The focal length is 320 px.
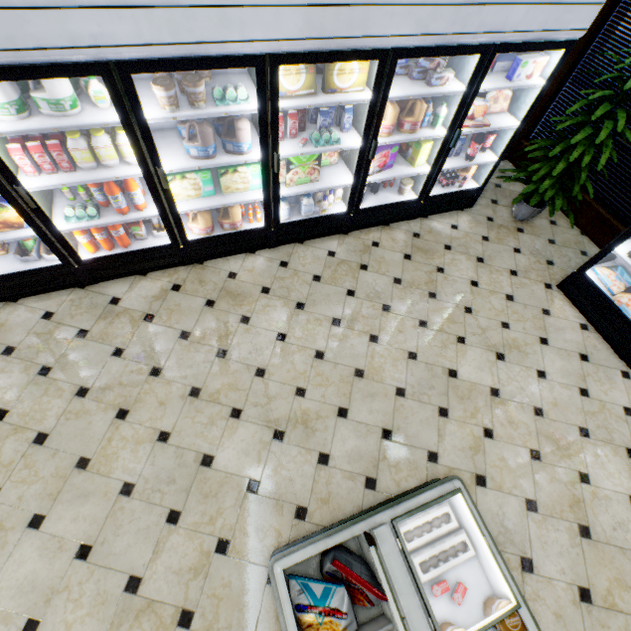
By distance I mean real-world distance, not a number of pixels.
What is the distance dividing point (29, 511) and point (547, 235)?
21.2 feet

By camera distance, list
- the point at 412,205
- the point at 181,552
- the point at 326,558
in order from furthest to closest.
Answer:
the point at 412,205 > the point at 181,552 > the point at 326,558

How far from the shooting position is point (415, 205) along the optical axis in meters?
4.26

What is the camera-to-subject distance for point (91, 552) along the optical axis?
231 cm

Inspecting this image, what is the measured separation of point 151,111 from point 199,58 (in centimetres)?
58

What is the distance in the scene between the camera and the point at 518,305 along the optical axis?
3.86 m

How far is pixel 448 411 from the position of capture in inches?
122

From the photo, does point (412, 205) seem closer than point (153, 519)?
No

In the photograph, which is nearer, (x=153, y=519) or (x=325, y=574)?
(x=325, y=574)

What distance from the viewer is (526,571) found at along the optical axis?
8.18 ft

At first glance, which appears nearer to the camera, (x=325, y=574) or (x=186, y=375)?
(x=325, y=574)

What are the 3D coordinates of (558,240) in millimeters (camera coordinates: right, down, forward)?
(3470, -1063, 4534)

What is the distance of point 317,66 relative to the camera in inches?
116

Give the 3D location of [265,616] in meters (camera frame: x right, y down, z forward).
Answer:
(-0.35, 2.10, 2.22)

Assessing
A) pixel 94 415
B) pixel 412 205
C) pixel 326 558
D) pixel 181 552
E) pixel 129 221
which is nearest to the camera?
pixel 326 558

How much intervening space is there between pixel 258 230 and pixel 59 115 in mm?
1867

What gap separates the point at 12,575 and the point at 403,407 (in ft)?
10.6

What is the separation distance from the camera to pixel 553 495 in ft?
9.18

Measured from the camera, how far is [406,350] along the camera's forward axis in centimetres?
341

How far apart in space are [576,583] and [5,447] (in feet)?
15.4

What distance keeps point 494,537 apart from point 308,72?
162 inches

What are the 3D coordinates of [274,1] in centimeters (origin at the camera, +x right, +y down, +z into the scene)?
(-26, -202, 204)

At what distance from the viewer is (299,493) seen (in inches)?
103
